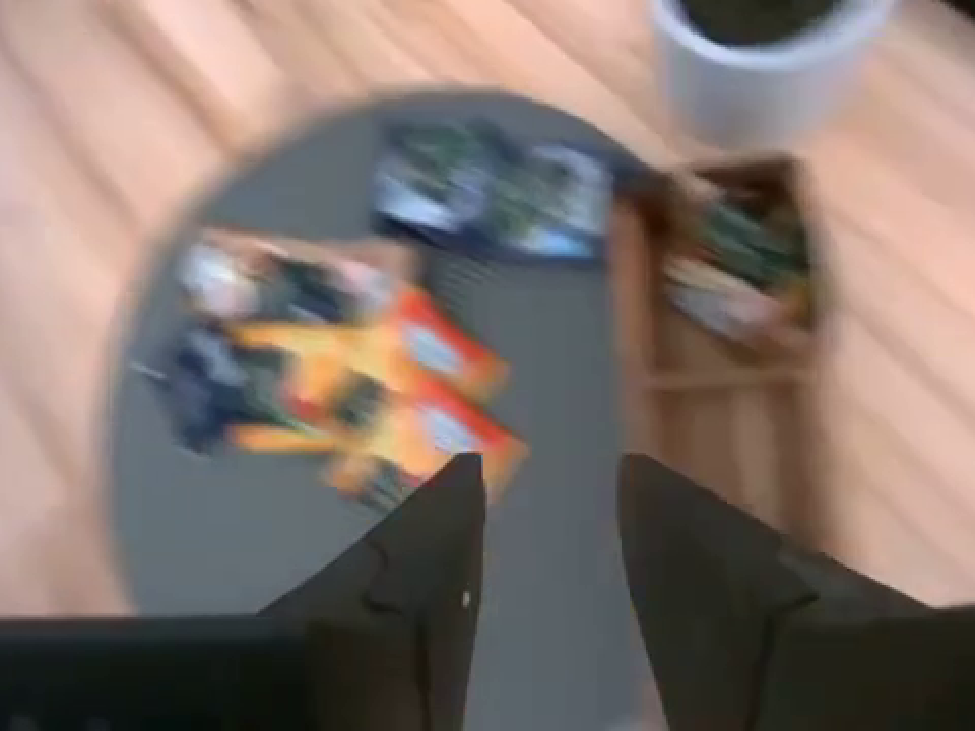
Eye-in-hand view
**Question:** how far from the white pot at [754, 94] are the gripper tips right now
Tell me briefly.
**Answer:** Roughly 231 mm.

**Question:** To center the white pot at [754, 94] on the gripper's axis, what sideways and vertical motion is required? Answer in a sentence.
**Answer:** It's 97 mm to the right and 67 mm up.

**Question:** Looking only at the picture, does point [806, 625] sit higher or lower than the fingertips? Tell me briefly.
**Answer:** In the picture, point [806, 625] appears lower than the fingertips.

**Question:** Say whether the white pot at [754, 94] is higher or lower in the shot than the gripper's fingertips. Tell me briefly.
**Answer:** In the shot, the white pot at [754, 94] appears higher than the gripper's fingertips.

